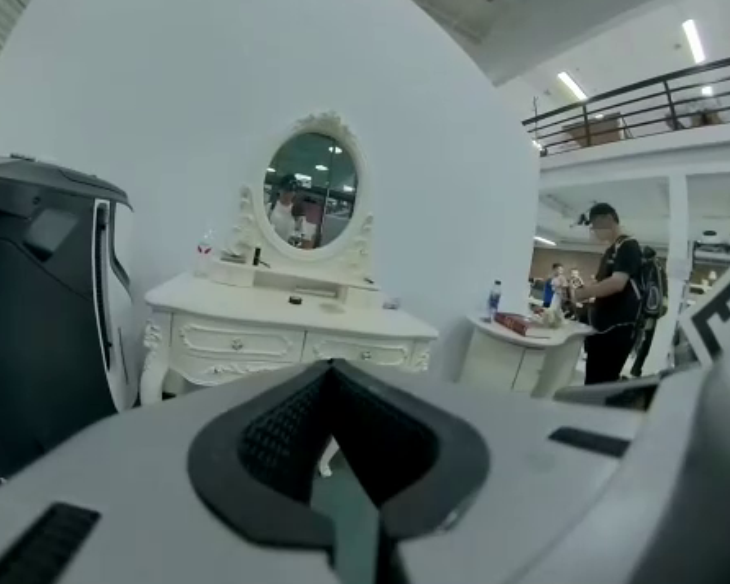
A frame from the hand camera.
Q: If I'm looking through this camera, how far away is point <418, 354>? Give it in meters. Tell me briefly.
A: It's roughly 0.939 m from the lens.
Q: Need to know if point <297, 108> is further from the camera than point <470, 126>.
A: Nope
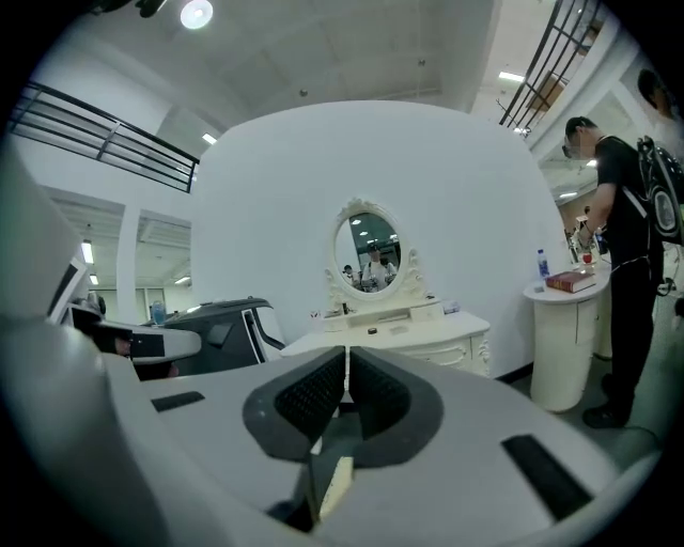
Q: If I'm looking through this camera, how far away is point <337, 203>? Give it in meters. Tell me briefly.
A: It's roughly 1.108 m from the lens.
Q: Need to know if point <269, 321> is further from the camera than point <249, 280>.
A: Nope
